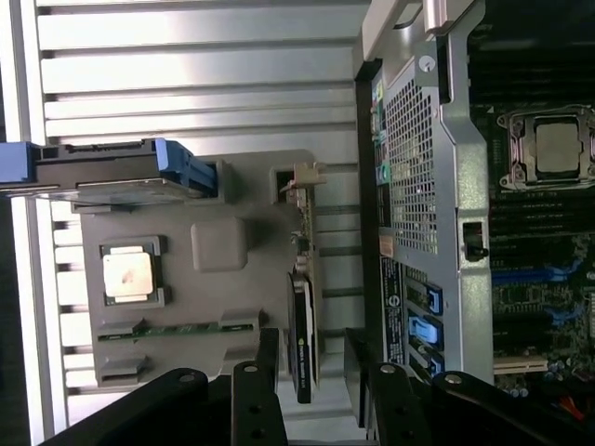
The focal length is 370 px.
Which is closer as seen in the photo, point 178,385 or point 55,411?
point 178,385

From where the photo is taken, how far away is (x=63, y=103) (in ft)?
1.120

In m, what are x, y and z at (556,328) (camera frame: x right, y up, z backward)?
(0.244, -0.095, -0.340)

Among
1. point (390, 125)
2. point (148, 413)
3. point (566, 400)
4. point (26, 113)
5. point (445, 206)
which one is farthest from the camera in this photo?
point (26, 113)

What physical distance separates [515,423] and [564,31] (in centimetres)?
35.6

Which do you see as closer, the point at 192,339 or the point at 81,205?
the point at 81,205

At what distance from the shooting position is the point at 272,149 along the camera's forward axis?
34.8 cm

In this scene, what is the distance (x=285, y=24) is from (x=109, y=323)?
1.064 feet

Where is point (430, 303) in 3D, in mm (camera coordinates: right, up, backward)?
(81, -46, -219)

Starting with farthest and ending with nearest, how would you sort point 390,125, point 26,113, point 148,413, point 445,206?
point 26,113
point 390,125
point 445,206
point 148,413

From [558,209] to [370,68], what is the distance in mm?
217

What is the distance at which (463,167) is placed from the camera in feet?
0.594

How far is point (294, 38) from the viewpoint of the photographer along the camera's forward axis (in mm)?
342

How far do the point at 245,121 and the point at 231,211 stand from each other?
0.284 feet

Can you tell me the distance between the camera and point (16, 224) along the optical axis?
1.120ft

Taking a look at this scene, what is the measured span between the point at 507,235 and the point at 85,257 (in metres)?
0.391

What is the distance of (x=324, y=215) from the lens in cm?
35.2

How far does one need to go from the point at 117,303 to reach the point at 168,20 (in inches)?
10.48

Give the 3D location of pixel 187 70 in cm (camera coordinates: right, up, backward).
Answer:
(-10.3, 14.8, -34.3)

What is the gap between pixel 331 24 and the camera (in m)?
0.342

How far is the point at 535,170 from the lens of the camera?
0.330 metres

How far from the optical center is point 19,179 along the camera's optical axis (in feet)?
0.605

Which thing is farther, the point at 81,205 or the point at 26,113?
the point at 26,113
